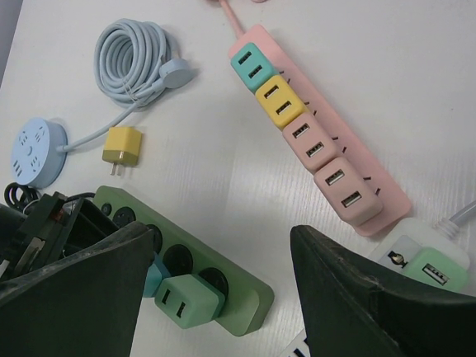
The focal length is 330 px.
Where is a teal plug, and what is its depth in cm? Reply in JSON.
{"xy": [250, 63], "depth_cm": 26.1}
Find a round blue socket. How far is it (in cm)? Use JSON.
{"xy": [38, 162], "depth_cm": 47.6}
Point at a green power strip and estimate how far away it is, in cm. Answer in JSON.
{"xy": [250, 298], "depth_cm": 27.4}
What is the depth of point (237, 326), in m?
0.275
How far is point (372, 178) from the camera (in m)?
0.244
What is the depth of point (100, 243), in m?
0.111
